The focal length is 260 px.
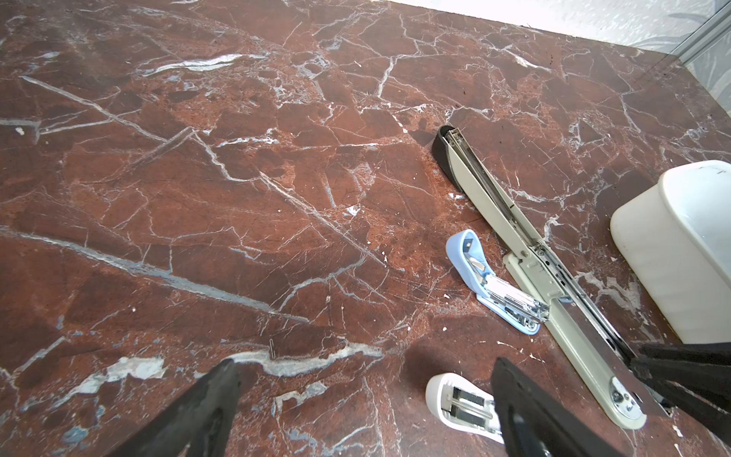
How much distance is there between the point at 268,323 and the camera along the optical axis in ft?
0.62

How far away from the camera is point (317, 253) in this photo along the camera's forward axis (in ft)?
0.71

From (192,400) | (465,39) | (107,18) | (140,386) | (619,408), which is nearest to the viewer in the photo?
(192,400)

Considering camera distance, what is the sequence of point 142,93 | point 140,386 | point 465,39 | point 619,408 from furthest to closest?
point 465,39 → point 142,93 → point 619,408 → point 140,386

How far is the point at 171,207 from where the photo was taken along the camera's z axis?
209mm

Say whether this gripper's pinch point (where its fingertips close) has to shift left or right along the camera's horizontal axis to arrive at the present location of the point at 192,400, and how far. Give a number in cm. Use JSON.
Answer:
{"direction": "left", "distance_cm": 4.8}

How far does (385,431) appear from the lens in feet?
0.57

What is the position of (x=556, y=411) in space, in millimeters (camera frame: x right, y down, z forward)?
(50, 45, 67)

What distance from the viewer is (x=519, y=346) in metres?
0.22

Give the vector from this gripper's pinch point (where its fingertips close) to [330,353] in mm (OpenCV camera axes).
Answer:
(-24, 35, 94)

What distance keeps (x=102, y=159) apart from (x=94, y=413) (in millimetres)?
178

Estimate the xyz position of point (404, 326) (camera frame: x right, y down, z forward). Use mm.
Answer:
(32, 74, 206)

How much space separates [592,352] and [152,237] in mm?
362

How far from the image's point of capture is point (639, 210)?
25.9 centimetres

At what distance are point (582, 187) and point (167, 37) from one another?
51.3cm

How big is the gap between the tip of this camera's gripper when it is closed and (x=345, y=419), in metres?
0.11

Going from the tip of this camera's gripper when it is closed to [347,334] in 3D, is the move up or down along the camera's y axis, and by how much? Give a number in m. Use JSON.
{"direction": "down", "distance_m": 0.026}

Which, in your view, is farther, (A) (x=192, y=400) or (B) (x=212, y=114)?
(B) (x=212, y=114)

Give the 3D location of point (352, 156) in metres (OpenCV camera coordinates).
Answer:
(-0.012, -0.068, 0.267)

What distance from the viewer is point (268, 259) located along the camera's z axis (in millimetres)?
207

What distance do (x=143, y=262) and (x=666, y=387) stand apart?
1.250 feet

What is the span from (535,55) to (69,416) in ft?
2.14

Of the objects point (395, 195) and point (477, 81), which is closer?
point (395, 195)

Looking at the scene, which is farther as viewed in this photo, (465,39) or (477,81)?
(465,39)

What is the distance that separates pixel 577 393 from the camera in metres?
0.21

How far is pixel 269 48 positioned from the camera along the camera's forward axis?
31.0 centimetres

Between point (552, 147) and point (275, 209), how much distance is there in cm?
35.5
